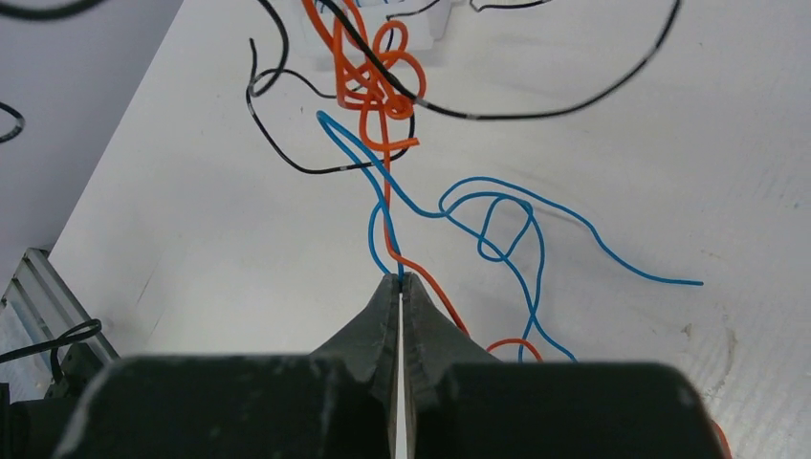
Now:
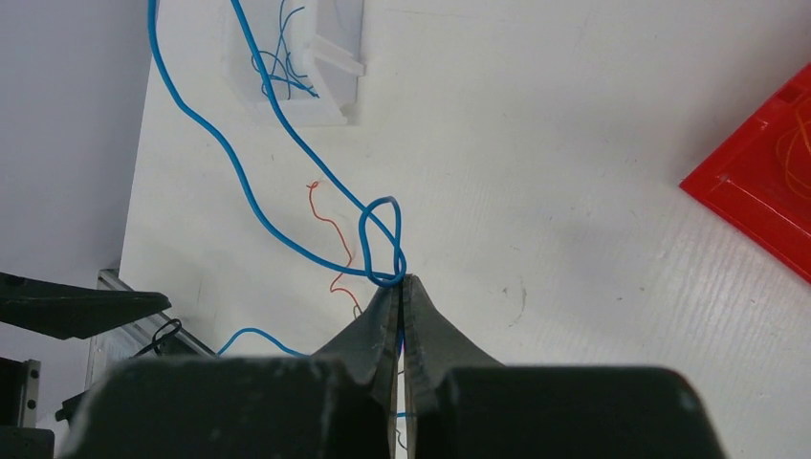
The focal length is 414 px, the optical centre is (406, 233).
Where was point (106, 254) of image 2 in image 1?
[43, 231]
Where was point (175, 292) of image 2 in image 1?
[114, 284]
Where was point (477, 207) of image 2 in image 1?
[639, 182]
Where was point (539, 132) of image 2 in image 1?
[772, 68]
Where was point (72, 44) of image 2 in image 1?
out of view
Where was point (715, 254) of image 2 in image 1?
out of view
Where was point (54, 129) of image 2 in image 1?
[31, 51]
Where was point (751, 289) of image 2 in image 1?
out of view
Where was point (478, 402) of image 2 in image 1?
on the gripper
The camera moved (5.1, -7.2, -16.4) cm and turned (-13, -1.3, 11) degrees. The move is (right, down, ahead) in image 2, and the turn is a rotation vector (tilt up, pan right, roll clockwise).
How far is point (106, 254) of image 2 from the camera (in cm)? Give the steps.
In image 1: (43, 231)
Lens distortion: small
Corrected for the turn = (43, 231) rotated by (13, 1.3, -11) degrees = (54, 206)
Shift in x = 54 - 106 = -52 px
Pixels from centre = 54 - 406 = -352 px
Depth = (focal length * move right - pixels from centre * move ahead) / shift = (414 * 5.1 - (-352) * (-16.4)) / (-52) = (2111.4 - 5772.8) / (-52) = -3661.4 / (-52) = 70.4 cm
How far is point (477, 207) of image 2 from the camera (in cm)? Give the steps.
In image 1: (639, 182)
Lens distortion: small
Corrected for the turn = (639, 182) rotated by (13, 1.3, -11) degrees = (644, 32)
Shift in y = 32 - 207 = -175 px
Pixels from centre = 32 - 233 = -201 px
Depth = (focal length * move down - pixels from centre * move ahead) / shift = (414 * (-7.2) - (-201) * (-16.4)) / (-175) = (-2980.8 - 3296.4) / (-175) = -6277.2 / (-175) = 35.9 cm
